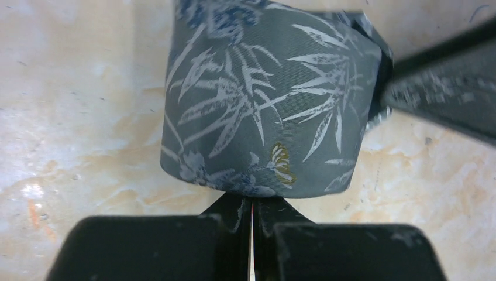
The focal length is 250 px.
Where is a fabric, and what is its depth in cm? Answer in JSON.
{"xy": [272, 67], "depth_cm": 8.7}
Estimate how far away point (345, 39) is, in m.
0.094
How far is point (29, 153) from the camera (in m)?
0.117
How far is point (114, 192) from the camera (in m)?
0.132
